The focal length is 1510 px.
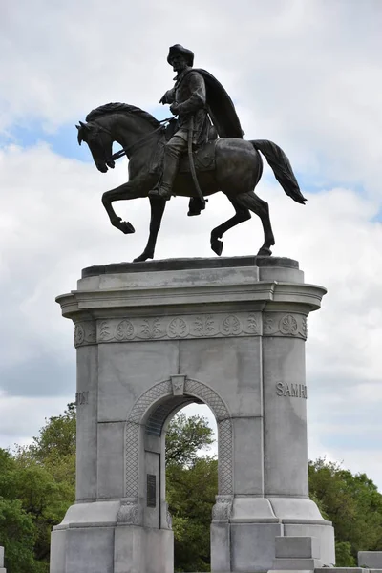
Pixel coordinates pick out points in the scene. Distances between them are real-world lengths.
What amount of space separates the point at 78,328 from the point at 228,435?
12.3 ft

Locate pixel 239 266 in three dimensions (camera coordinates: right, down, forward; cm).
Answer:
(88, -36, 2759)

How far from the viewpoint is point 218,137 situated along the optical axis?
2900 centimetres

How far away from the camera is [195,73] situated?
93.6 feet

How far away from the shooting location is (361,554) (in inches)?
1067

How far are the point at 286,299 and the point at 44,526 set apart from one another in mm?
36710

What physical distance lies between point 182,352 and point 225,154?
12.5 ft

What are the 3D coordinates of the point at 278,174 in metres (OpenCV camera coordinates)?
(1.67, -2.14, 28.78)

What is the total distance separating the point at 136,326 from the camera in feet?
91.7

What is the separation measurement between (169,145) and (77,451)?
5982 millimetres

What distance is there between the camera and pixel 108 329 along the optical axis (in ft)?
92.2

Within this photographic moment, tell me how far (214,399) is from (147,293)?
7.58 ft

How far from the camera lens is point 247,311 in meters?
27.3

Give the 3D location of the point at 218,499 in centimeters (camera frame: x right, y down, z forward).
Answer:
(48, 379, 2684)

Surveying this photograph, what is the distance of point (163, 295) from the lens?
27547 millimetres

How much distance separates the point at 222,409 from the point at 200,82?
619 cm

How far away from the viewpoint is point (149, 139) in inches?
1137

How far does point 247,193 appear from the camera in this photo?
28281mm
